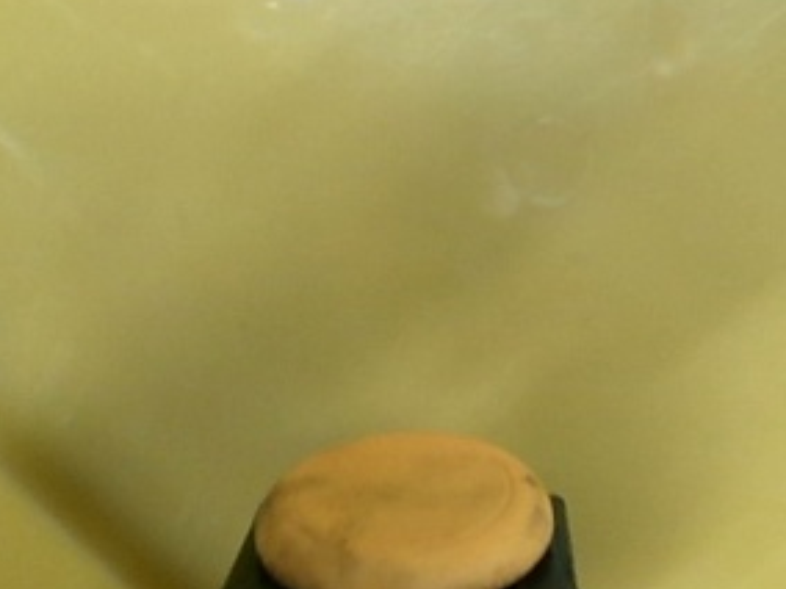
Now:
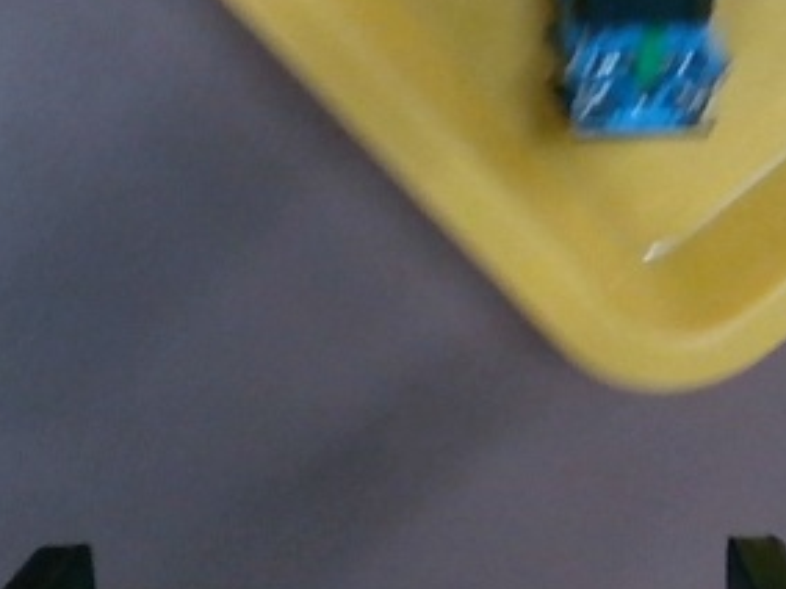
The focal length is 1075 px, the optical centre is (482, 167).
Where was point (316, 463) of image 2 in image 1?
out of view
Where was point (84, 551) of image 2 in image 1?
on the gripper
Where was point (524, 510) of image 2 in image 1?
out of view
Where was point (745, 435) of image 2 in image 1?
out of view
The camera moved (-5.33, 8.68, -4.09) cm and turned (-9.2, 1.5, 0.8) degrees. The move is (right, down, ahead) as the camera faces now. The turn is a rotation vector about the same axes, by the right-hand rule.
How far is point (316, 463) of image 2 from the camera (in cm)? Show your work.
In image 1: out of view, so can't triangulate
Depth ≈ 28.9 cm
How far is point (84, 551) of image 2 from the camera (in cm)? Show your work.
In image 1: it moves with the camera, so can't triangulate
Depth ≈ 14.8 cm
